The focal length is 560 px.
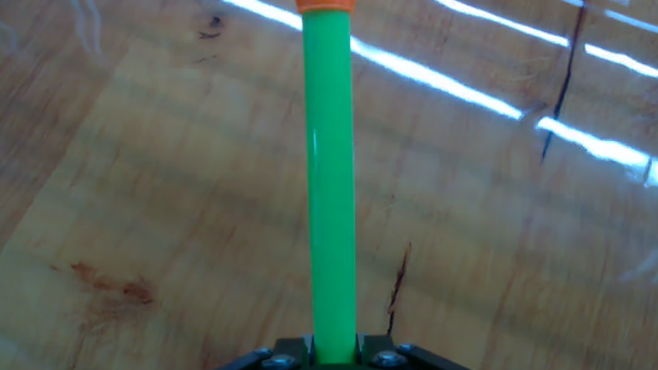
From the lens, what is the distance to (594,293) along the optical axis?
1.049ft

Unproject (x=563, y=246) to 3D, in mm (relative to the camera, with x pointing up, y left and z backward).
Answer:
(-37, -139, -329)

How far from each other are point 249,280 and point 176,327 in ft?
0.15

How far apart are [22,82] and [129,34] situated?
0.236 feet

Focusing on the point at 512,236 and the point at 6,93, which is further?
the point at 6,93

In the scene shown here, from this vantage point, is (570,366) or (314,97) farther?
(570,366)

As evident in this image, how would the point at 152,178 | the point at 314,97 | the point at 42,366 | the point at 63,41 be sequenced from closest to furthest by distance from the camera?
the point at 314,97
the point at 42,366
the point at 152,178
the point at 63,41

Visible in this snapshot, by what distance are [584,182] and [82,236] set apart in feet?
0.99

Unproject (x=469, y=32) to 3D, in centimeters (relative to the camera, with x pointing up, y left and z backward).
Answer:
(10.2, -9.4, -37.5)

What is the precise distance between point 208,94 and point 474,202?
7.08 inches

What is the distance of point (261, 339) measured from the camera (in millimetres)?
311

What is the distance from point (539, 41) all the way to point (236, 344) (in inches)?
10.78

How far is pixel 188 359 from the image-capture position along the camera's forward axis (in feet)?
1.01

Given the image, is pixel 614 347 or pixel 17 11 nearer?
pixel 614 347

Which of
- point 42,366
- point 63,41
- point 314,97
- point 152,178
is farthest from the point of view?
point 63,41

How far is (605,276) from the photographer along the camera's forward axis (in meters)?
0.32

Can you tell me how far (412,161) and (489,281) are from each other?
0.09 metres

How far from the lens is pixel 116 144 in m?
0.35

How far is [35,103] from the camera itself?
355 mm

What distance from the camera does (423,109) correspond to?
0.36 meters

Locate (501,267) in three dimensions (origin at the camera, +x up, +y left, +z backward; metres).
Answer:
(-0.048, -0.101, -0.324)

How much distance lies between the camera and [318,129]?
0.462ft

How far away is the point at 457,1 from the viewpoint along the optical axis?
1.257 ft
